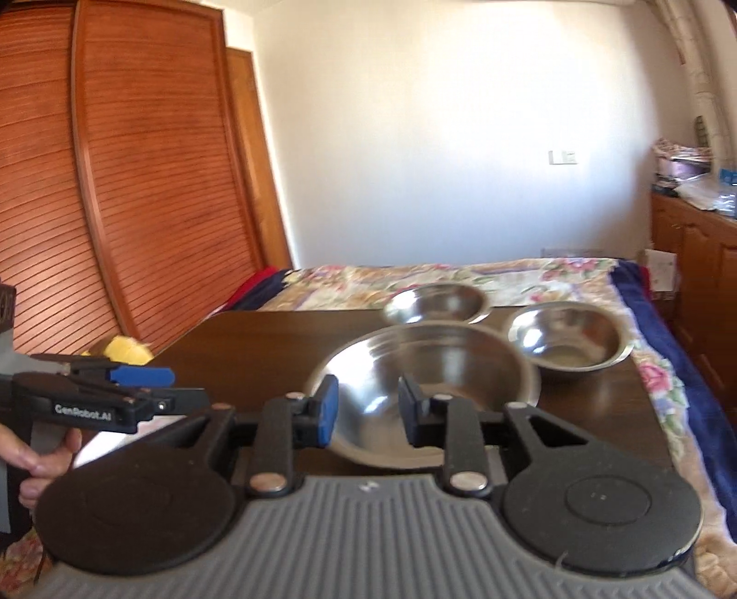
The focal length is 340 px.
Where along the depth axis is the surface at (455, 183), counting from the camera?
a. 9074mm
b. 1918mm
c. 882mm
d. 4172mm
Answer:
b.
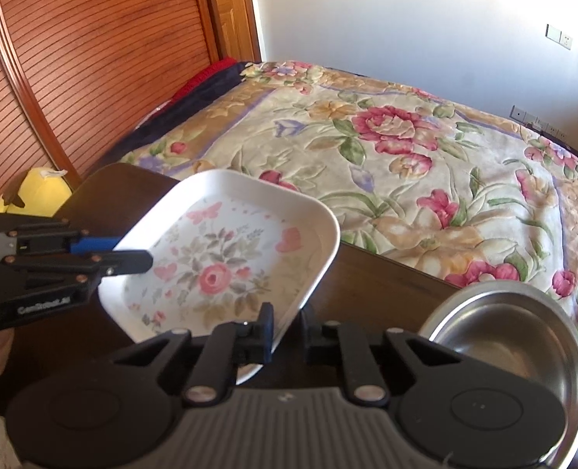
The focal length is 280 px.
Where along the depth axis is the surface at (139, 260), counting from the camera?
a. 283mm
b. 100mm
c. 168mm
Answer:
c.
